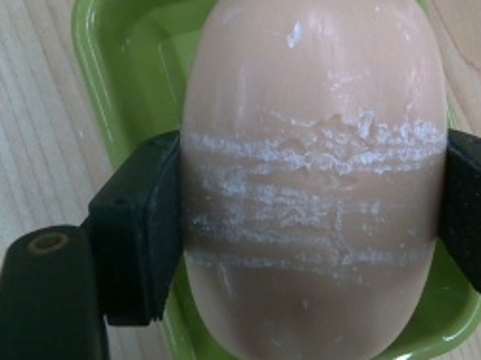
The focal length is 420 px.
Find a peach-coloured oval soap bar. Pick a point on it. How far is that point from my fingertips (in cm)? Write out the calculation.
Where the fingertips would meet: at (319, 171), depth ~ 11.2 cm
Peach-coloured oval soap bar: at (313, 138), depth ~ 7.0 cm
Ahead = object depth - fingertip depth = 7.0 - 11.2 = -4.2 cm
Right of the fingertips ~ -0.4 cm
Down from the fingertips ~ -0.8 cm
Total distance = sqrt(ahead**2 + right**2 + down**2) = sqrt((-4.2)**2 + (-0.4)**2 + (-0.8)**2) = 4.3 cm
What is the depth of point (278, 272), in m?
0.077
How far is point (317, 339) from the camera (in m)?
0.081
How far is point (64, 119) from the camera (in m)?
0.136
